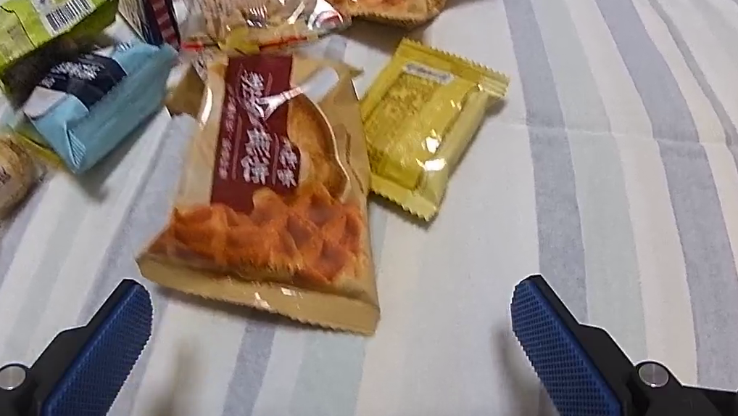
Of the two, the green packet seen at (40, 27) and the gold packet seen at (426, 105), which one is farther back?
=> green packet
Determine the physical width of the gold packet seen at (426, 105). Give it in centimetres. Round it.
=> 5
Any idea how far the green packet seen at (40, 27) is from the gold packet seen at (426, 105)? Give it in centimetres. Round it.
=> 21
